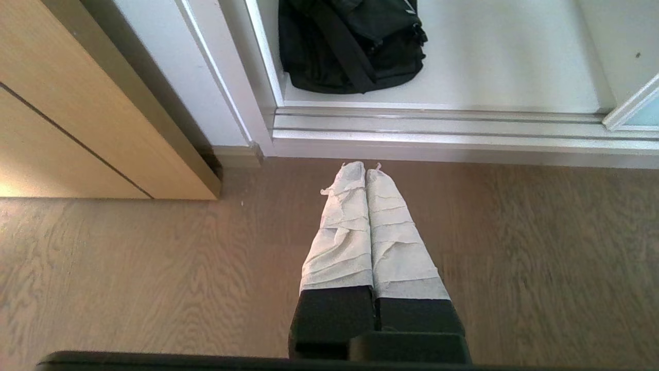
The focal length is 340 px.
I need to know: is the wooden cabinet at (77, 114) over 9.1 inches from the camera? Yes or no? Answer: yes
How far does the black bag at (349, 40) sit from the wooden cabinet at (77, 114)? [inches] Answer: 20.1 inches
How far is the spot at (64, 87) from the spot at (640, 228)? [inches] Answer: 43.1 inches
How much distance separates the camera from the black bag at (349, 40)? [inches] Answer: 27.8 inches
